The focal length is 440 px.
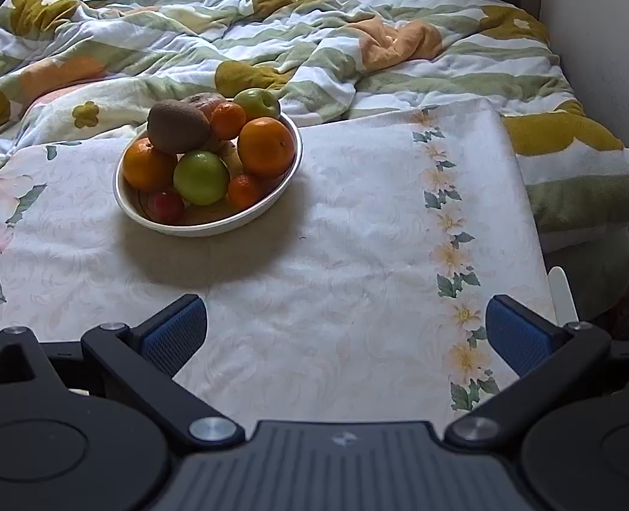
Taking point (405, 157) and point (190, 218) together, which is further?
point (405, 157)

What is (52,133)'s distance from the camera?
2.645 ft

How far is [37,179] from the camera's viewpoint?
484 mm

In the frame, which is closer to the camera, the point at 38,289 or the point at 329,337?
the point at 329,337

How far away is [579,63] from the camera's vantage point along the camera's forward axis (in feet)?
3.228

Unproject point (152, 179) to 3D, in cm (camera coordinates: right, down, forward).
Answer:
(-16.1, -7.1, 41.8)

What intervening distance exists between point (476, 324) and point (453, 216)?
114mm

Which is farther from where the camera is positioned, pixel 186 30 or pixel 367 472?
pixel 186 30

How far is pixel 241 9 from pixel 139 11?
0.287m

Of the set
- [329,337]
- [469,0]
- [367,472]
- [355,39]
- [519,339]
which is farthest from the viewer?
[469,0]

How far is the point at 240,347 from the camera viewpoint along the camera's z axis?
34.3 centimetres

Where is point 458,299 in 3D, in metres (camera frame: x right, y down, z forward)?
(0.116, 0.038, 0.352)

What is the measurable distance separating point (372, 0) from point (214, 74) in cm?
56.8

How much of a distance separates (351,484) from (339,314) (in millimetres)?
305

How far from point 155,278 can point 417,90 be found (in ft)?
2.248

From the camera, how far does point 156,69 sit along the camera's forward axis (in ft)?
3.065

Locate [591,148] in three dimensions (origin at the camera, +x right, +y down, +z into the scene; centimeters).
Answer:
(40.8, -14.8, 55.6)

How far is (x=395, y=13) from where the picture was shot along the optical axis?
1061mm

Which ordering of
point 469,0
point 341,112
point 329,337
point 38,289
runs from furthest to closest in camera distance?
point 469,0
point 341,112
point 38,289
point 329,337

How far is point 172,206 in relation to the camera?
400mm

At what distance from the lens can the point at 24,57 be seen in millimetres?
961

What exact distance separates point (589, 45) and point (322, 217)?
0.990 meters

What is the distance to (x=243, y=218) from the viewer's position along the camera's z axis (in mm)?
381
